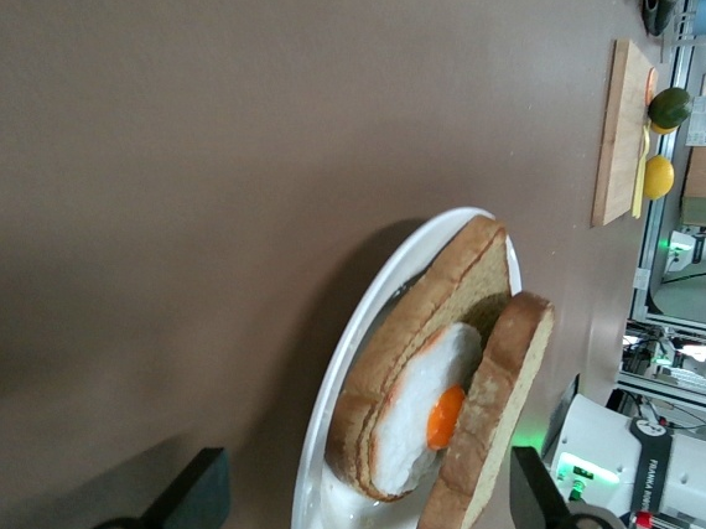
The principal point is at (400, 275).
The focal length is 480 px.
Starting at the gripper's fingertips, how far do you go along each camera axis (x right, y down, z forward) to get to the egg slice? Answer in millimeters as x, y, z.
(33, -21, 69)
